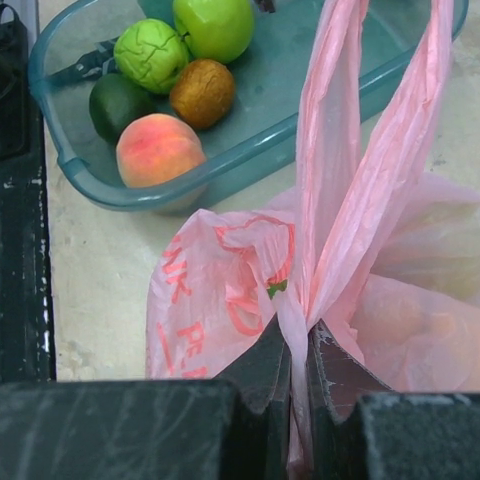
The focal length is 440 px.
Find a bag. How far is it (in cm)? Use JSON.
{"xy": [376, 240], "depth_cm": 12.8}
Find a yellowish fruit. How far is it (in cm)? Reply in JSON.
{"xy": [202, 94], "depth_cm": 39.8}
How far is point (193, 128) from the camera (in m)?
0.42
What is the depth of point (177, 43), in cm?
41.2
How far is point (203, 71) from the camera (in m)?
0.40
